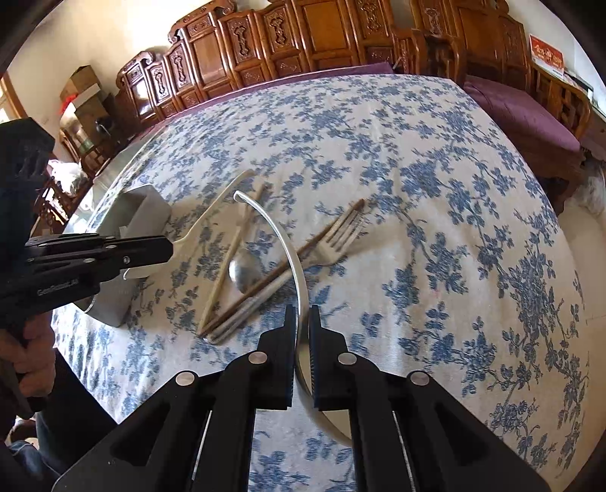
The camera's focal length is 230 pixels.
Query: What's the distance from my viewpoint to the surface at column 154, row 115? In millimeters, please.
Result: 1272 millimeters
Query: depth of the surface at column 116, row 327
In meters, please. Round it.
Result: 0.22 meters
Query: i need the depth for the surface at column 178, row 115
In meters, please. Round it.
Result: 1.16 meters
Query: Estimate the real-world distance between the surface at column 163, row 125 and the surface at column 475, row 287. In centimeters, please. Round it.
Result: 172 centimeters
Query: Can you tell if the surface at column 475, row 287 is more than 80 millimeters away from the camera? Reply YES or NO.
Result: YES
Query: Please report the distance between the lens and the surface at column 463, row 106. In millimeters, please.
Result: 304 millimeters
